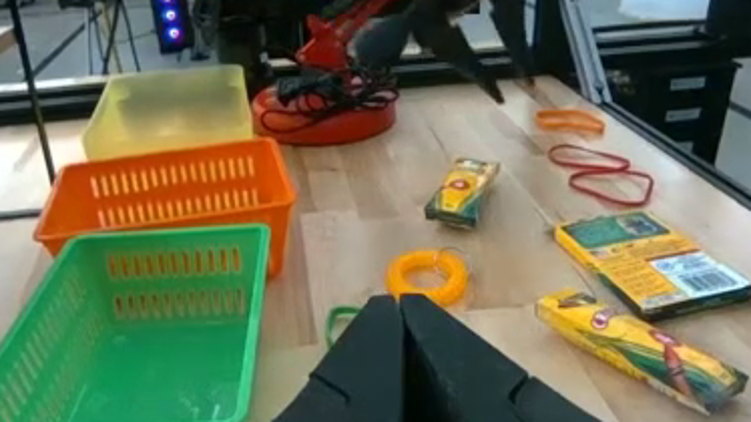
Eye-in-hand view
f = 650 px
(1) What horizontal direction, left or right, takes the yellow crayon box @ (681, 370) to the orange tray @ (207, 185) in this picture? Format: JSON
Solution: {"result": "left"}
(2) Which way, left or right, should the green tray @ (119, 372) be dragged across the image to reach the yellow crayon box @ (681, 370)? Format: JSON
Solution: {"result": "right"}
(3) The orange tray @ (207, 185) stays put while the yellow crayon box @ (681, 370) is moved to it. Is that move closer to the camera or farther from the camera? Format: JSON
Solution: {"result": "farther"}
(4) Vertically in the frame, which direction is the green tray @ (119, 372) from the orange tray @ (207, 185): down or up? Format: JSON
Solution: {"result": "down"}
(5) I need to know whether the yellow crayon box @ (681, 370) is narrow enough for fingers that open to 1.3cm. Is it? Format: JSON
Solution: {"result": false}
